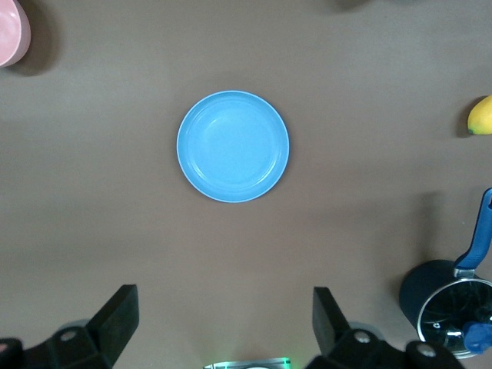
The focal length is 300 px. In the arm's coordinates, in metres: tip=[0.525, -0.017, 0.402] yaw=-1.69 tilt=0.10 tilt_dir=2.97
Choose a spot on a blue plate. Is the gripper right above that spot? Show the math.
Blue plate: pixel (233, 147)
Going straight down, the gripper lands at: (241, 171)
Offset right in the picture: about -0.013 m
Offset up in the picture: about 0.047 m
Picture right, in the arm's axes = (cos(yaw), sin(yaw)) = (cos(-1.69), sin(-1.69)) = (-0.119, -0.993)
Picture up, in the arm's axes = (-sin(yaw), cos(yaw)) = (0.993, -0.119)
Move = offset right * picture right + offset up * picture up = -0.013 * (-0.119, -0.993) + 0.047 * (0.993, -0.119) = (0.048, 0.007) m
Target = tip + move = (0.525, -0.017) + (0.048, 0.007) = (0.573, -0.010) m
Distance to move = sqrt(0.048^2 + 0.007^2) = 0.049 m
Lined up (within 0.02 m)? 0.049 >= 0.02, so no
